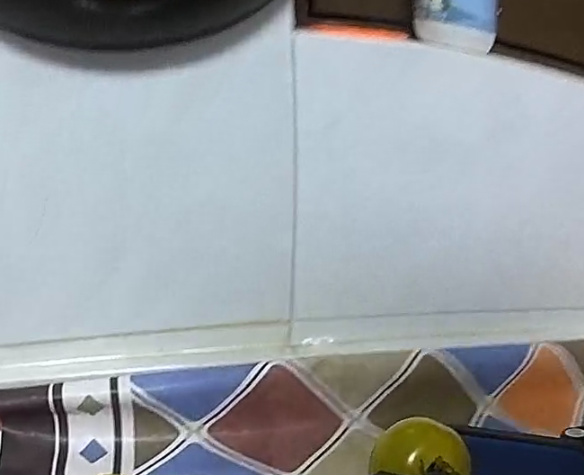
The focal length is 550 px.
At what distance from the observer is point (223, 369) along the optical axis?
33.2 centimetres

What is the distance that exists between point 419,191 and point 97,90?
0.678 ft

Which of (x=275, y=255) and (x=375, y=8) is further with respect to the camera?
(x=375, y=8)

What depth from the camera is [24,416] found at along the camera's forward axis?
29.5 centimetres

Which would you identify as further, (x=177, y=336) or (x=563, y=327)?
(x=563, y=327)

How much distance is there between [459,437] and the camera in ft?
0.47

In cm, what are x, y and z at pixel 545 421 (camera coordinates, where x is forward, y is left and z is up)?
(37.9, -20.2, -12.2)

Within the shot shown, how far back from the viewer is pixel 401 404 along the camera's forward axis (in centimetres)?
36.2

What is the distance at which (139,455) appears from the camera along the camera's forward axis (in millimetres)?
306

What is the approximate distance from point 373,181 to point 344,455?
0.562 ft

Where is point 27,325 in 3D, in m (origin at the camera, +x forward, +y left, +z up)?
(0.314, 0.165, -0.051)

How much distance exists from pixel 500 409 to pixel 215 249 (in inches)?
9.44

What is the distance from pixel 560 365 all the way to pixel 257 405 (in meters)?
0.25

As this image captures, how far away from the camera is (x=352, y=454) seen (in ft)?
1.07

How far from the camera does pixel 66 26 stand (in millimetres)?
256

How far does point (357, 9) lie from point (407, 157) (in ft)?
0.39

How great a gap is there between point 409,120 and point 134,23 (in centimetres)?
17.3

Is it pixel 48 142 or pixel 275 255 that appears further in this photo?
pixel 275 255

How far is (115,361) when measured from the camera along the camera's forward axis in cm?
32.6

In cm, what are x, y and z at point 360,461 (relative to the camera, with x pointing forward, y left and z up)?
(32.1, -4.7, -13.3)

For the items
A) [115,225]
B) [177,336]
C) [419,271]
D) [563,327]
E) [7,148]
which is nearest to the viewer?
[7,148]

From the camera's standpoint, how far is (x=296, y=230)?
346 millimetres

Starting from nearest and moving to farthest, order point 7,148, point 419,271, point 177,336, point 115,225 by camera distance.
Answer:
point 7,148
point 115,225
point 177,336
point 419,271
